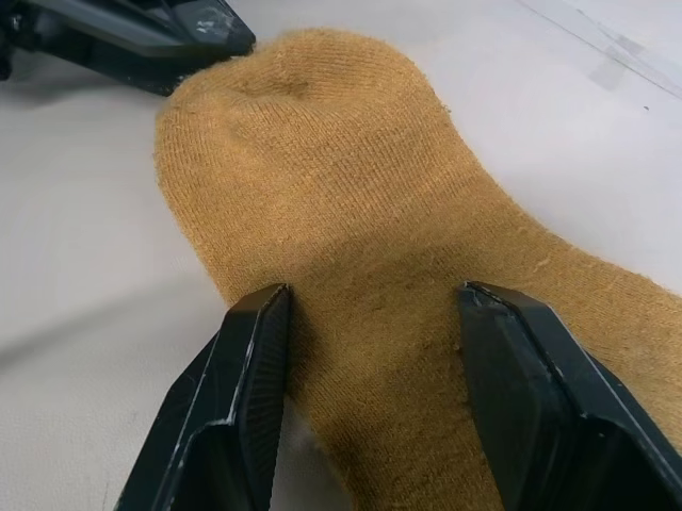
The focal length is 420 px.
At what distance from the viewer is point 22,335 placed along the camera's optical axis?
99 millimetres

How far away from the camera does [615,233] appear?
115mm

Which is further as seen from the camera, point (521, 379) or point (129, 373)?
point (129, 373)

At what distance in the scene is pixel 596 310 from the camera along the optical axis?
0.096m

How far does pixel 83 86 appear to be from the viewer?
0.140 meters

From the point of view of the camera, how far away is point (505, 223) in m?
0.109

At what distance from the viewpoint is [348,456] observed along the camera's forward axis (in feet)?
0.275

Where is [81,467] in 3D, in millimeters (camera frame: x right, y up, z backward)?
(-53, -44, -87)

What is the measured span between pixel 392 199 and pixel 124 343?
7.4 cm

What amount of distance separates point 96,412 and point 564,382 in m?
0.094

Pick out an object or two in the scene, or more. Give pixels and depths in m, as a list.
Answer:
- sock [352,212]: 0.105 m

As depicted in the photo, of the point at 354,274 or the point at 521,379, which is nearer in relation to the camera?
the point at 521,379

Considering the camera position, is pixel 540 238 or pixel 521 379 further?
pixel 540 238

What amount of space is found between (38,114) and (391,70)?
112mm

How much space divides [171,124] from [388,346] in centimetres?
8.1

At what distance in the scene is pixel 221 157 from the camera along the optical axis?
0.109m

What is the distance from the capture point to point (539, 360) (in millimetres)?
65

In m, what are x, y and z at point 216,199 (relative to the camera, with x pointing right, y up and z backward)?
(-0.030, 0.014, -0.107)
